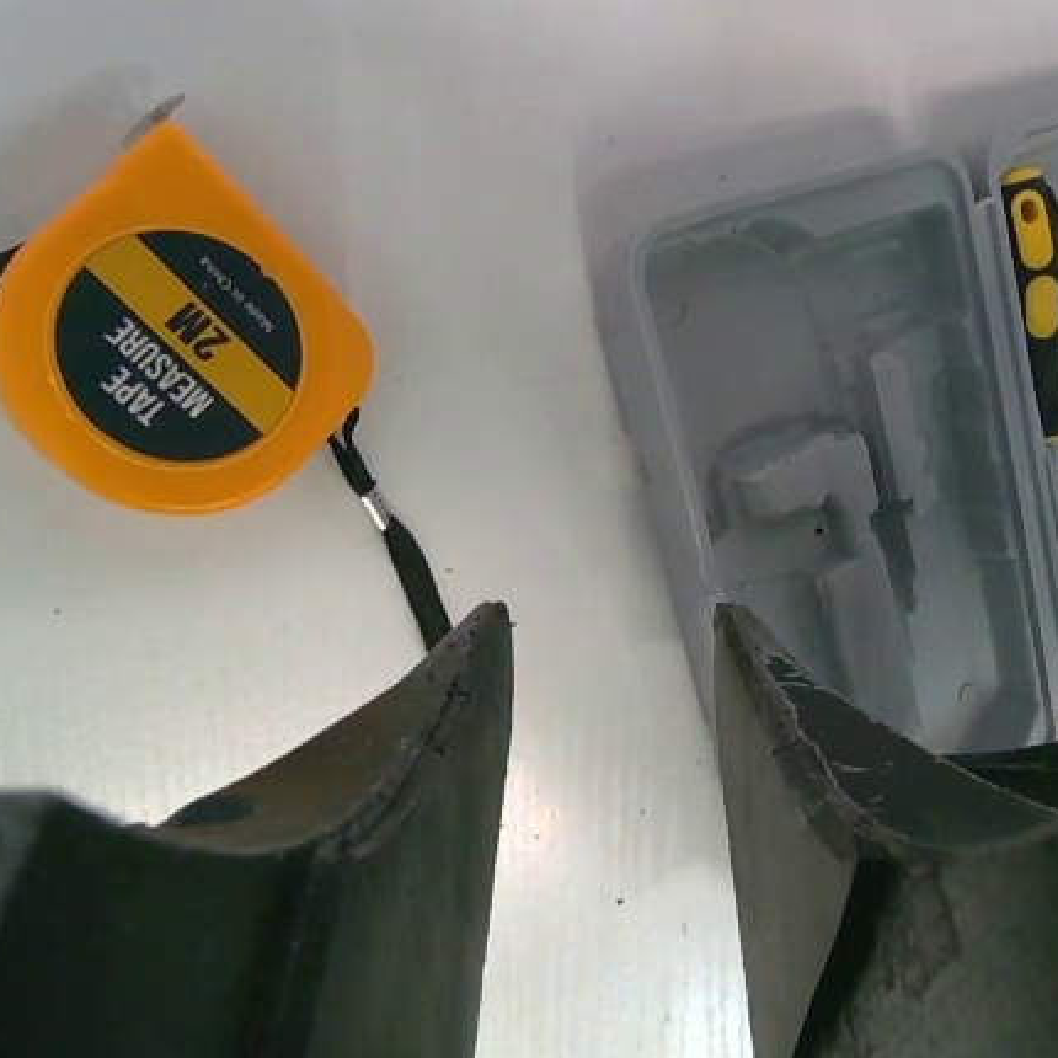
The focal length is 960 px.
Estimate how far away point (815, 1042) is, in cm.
7.4
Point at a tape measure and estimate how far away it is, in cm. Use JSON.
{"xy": [178, 360], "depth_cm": 16.9}
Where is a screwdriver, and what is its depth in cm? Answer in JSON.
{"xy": [1042, 239], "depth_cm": 28.6}
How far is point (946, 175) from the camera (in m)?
0.274
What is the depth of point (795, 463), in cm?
24.9
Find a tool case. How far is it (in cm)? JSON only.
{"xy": [818, 360], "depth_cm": 27.0}
